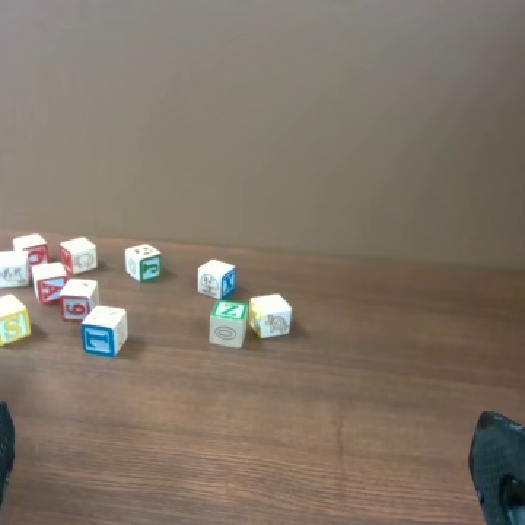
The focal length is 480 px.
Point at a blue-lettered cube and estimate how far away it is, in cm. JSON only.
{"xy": [104, 330], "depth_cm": 40.4}
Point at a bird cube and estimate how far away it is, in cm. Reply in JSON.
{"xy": [6, 321], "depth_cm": 41.3}
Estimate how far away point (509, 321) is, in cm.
51.1
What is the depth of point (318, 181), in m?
0.601
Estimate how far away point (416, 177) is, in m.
0.592
